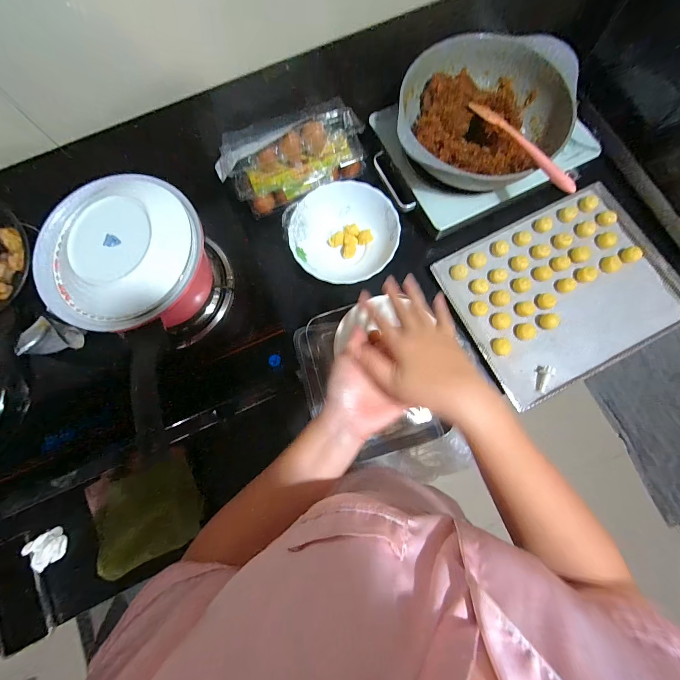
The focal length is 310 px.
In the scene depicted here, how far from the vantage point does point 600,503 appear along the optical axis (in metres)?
1.449

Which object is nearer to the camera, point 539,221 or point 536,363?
point 536,363

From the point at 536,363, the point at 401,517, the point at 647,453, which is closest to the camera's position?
the point at 401,517

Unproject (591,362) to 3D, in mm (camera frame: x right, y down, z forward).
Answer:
(449, 40, 561)

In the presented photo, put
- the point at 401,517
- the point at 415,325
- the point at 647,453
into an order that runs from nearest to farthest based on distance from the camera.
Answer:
1. the point at 401,517
2. the point at 415,325
3. the point at 647,453

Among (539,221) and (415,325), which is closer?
(415,325)

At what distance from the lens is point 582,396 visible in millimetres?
1366

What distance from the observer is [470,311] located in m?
0.585

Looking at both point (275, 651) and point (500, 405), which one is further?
point (500, 405)

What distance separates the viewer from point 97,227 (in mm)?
375

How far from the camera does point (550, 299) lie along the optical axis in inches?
22.95

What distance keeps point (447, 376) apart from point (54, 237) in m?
0.497

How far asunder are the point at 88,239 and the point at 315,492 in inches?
15.42

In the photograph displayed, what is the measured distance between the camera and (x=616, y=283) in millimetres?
583

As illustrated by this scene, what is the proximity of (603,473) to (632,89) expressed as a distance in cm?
147.1

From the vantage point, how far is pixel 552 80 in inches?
21.19

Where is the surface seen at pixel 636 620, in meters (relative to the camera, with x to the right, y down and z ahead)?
(0.224, 0.212, 0.238)

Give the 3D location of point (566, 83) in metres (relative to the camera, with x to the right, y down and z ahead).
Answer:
(0.375, -0.424, 0.520)

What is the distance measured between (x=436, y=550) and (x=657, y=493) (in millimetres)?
1585

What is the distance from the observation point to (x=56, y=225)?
1.299 feet

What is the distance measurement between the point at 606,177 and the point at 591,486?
1.453 metres

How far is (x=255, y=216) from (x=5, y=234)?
0.350 metres

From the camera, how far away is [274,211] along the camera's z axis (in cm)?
61.3
